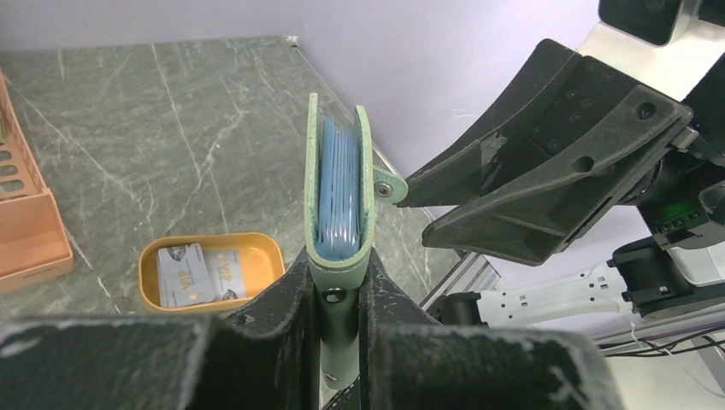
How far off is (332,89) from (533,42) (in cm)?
49.9

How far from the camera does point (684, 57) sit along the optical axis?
0.171m

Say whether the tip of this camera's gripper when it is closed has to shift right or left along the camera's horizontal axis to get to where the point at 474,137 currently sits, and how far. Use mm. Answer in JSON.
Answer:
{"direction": "right", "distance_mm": 65}

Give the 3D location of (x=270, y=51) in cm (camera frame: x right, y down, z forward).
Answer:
(-21.7, -37.1, 87.5)

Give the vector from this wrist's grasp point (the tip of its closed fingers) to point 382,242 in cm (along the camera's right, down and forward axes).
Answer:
(4.8, 5.3, 59.6)

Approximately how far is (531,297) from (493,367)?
56.2 cm

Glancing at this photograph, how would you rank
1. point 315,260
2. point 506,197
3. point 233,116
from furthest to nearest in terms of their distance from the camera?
1. point 233,116
2. point 506,197
3. point 315,260

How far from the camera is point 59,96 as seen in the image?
1.834ft

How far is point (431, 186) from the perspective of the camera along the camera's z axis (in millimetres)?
196

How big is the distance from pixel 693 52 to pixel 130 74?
752mm

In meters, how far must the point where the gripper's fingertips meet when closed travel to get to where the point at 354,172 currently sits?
0.047

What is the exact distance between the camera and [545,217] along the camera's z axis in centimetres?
19.3

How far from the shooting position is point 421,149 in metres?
0.872

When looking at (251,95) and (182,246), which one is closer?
(182,246)

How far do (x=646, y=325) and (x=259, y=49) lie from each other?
0.988m

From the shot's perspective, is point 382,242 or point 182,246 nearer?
point 182,246

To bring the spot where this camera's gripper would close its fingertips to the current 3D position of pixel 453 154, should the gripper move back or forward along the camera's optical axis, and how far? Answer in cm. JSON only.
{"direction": "forward", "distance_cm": 4.2}

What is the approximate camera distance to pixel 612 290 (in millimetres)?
478

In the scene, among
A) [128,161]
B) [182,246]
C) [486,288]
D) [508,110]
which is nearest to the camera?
[508,110]

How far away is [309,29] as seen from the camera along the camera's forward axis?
3.101ft

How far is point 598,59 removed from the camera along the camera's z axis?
7.30 inches

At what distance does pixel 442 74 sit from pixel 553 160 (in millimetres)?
660

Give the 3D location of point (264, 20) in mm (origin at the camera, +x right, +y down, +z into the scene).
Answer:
(-225, -433, 851)

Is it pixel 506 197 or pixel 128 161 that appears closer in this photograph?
pixel 506 197

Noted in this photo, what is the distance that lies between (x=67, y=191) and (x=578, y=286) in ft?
2.333

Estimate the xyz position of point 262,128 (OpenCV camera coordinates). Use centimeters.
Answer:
(-19.9, -15.8, 73.7)

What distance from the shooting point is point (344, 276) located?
9.7 centimetres
